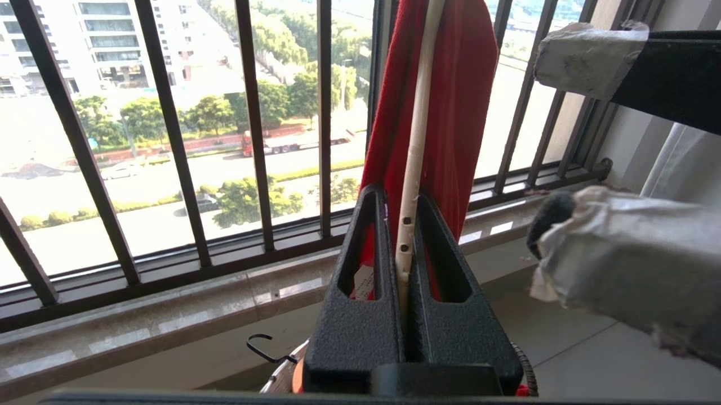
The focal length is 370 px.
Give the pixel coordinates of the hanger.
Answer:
(414, 141)

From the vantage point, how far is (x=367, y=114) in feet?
2.727

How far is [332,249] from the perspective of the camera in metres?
0.924

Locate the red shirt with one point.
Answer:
(450,101)
